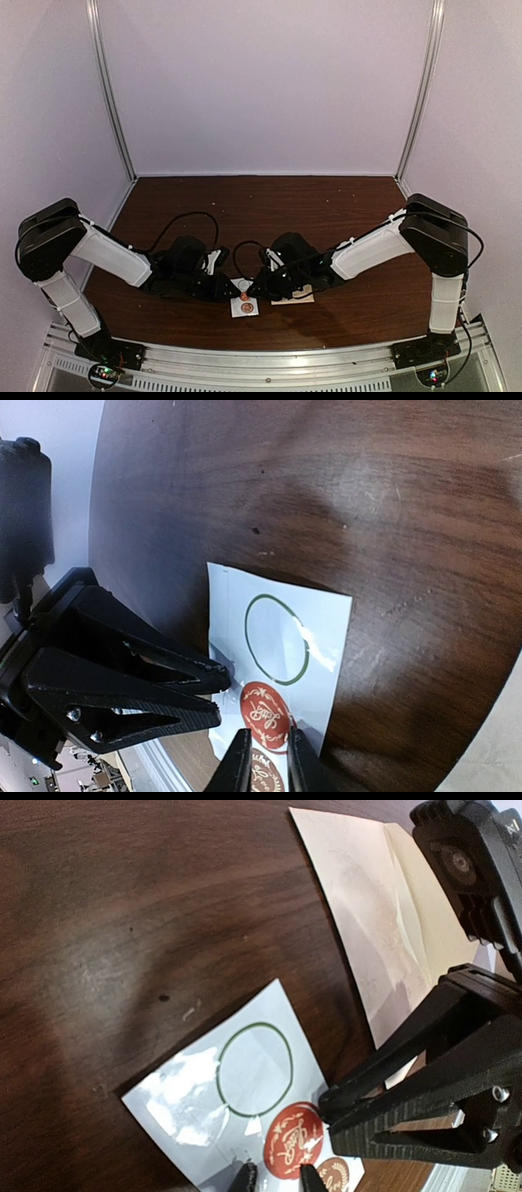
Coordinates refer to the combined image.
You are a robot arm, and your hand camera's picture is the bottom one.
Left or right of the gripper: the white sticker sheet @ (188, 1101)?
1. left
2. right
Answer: 1. left
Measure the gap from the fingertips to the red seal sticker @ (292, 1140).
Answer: 18 millimetres
